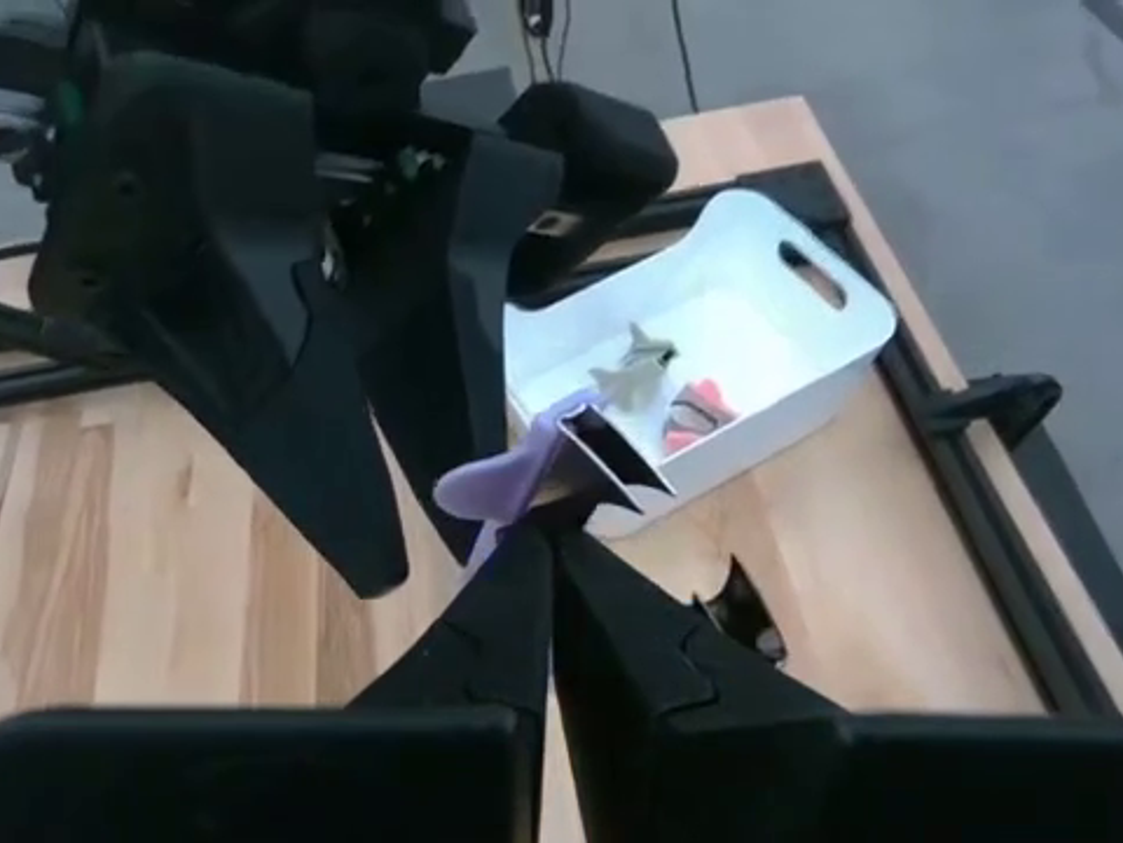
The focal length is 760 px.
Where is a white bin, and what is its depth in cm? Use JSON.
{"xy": [717, 296], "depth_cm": 49.7}
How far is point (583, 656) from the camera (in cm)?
8.1
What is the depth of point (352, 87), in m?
0.148
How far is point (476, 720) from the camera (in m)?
0.036
